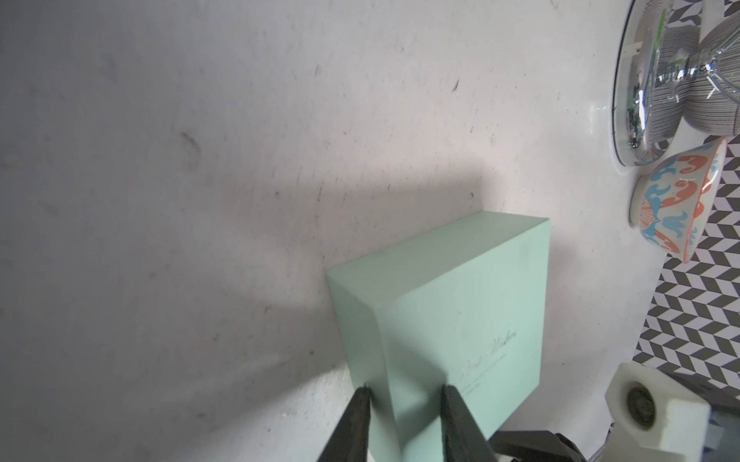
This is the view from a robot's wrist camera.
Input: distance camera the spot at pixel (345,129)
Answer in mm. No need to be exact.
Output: 90 millimeters
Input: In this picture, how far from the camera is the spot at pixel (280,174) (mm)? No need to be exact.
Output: 81 millimeters
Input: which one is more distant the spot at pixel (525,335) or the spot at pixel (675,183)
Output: the spot at pixel (675,183)
